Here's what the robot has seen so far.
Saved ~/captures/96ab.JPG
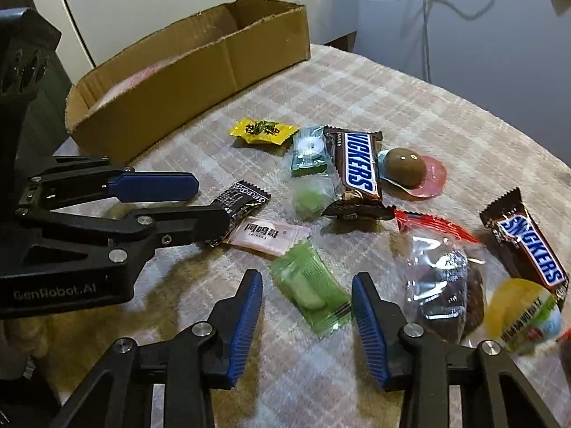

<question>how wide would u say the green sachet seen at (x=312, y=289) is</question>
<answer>Approx. 0.9 inches.</answer>
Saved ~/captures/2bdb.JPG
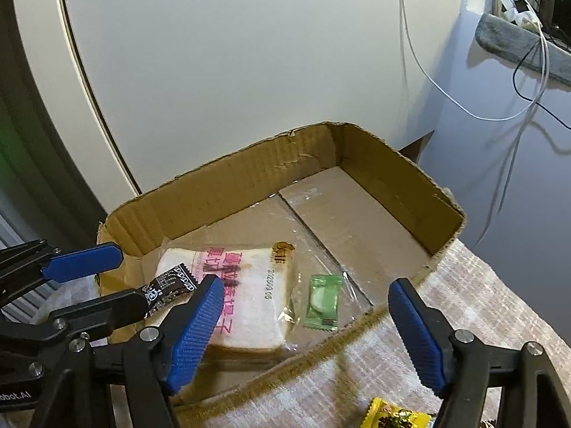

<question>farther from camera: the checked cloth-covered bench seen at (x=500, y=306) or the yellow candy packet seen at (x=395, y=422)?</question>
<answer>The checked cloth-covered bench.</answer>
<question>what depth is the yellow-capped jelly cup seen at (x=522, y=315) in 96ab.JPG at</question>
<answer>Approx. 3.6 inches.</answer>
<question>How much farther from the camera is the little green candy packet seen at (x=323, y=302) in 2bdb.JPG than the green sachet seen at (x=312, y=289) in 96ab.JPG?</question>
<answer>2.9 inches.</answer>
